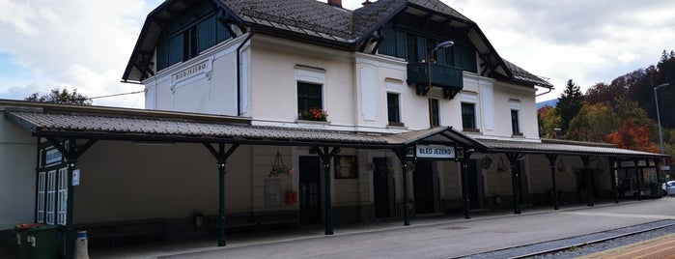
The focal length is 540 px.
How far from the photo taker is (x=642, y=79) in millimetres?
75625

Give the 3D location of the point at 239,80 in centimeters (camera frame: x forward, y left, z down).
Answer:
(1645, 301, -149)

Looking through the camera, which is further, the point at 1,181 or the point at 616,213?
the point at 616,213

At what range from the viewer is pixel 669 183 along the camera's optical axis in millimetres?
35531

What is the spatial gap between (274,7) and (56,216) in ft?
32.5

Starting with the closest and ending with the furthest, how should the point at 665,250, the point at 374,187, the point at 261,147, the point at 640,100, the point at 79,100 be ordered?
the point at 665,250 < the point at 261,147 < the point at 374,187 < the point at 79,100 < the point at 640,100

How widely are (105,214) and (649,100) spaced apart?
77558 mm

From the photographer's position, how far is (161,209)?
1409 centimetres

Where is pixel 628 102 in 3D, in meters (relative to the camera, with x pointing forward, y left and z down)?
(57.03, -30.75, -2.81)

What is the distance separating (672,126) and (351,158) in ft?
216

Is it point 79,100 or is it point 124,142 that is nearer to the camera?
point 124,142

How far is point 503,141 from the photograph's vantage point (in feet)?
76.6

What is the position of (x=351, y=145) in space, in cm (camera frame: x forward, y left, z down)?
(1489, -40, 44)

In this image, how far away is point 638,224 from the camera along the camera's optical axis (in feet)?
50.5

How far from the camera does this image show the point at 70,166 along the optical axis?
10.4m

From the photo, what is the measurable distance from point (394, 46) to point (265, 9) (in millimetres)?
5282

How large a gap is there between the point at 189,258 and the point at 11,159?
492 centimetres

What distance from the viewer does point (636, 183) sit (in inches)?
1139

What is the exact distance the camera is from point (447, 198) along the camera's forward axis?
71.2 ft

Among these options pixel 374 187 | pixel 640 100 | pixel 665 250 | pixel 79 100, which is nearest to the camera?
pixel 665 250

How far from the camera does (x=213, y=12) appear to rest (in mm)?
17953

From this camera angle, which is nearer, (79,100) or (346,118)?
(346,118)

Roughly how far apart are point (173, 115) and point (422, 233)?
742 centimetres
